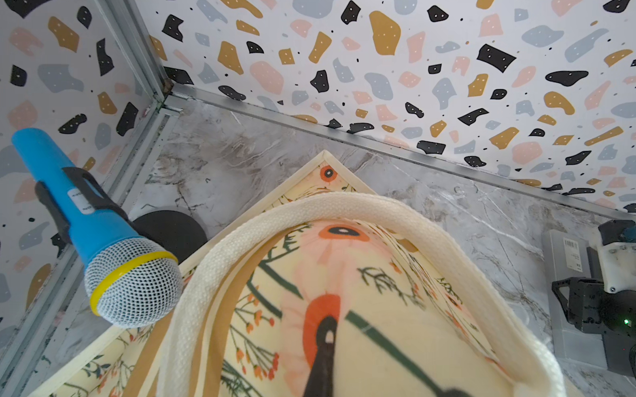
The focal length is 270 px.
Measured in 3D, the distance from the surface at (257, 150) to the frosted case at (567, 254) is 586 mm.
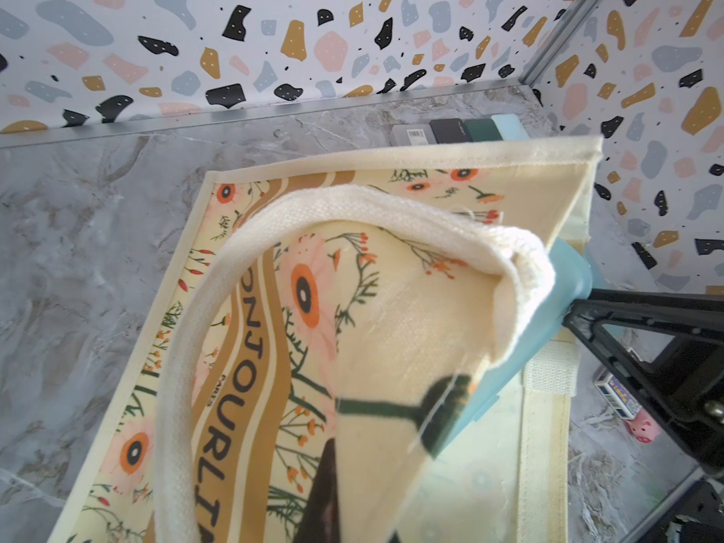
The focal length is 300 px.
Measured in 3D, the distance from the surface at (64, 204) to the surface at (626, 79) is 927 mm.
